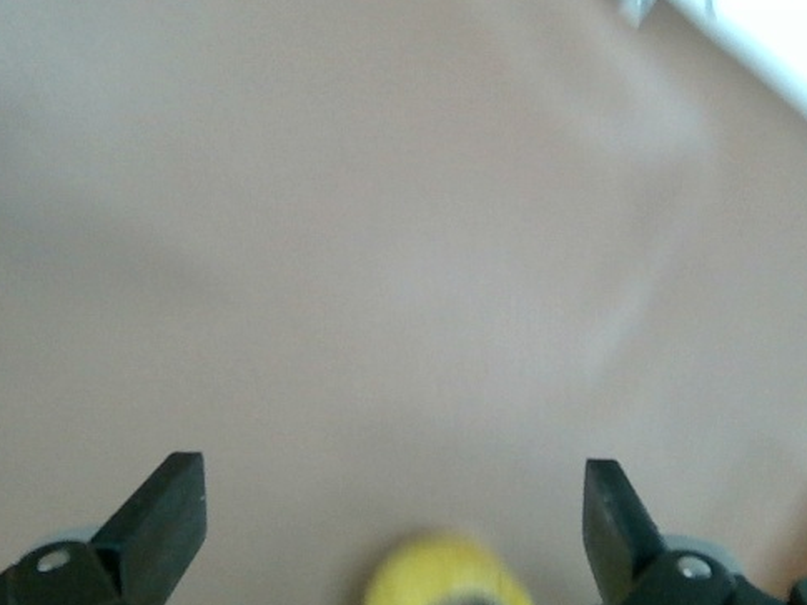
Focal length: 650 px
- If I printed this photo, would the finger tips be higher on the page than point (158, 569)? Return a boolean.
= true
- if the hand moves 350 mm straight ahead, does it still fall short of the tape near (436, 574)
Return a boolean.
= false
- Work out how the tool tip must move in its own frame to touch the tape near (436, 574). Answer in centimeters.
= 1.0 right, 17.2 down, 24.2 forward
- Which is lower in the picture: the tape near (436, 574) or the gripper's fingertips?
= the tape near (436, 574)
